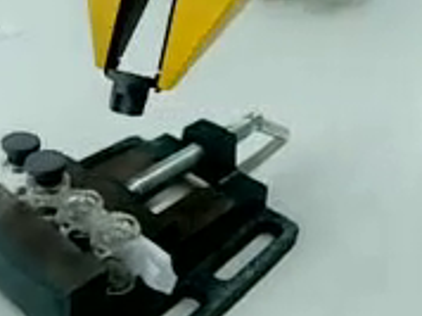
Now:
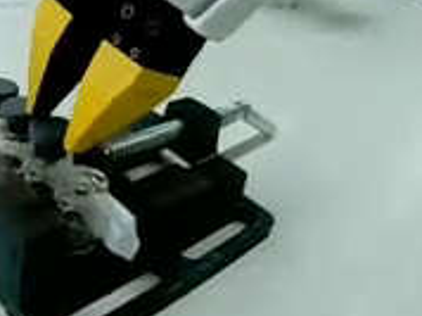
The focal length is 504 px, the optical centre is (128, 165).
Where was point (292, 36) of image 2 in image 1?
[292, 28]
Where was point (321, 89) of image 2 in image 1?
[327, 81]
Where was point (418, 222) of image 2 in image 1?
out of view
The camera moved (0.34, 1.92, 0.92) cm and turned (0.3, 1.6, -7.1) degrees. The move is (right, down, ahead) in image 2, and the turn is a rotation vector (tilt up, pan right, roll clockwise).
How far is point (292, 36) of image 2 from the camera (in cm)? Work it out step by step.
Same point in image 1: (292, 28)
Lens distortion: too large to triangulate
Depth by eye ≈ 64.6 cm
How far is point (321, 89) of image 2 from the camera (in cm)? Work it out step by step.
Same point in image 1: (327, 81)
Lens distortion: too large to triangulate
Depth by eye ≈ 49.7 cm
